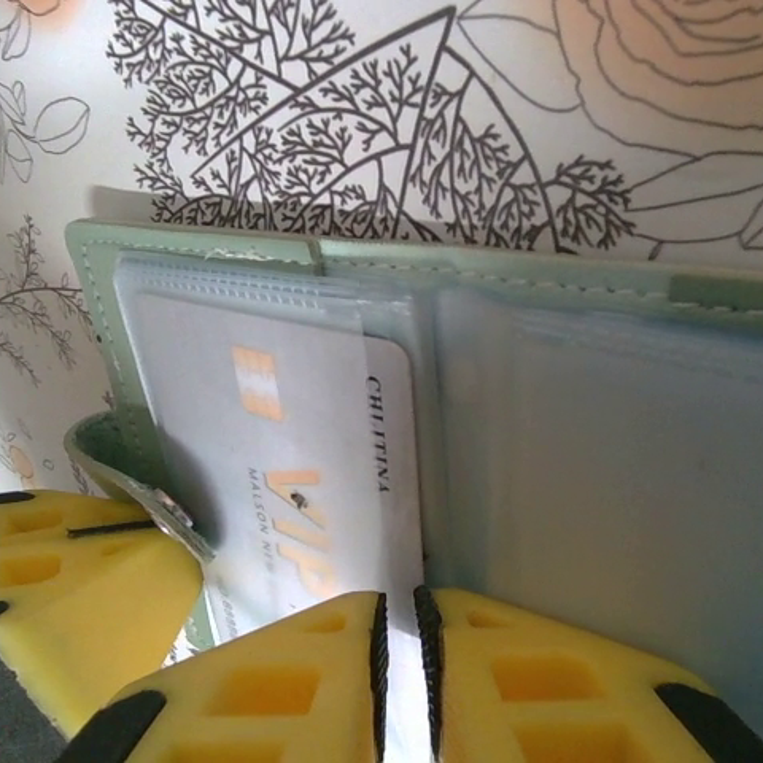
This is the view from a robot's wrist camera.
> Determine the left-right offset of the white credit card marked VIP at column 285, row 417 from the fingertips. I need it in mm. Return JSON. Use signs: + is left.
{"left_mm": 18}
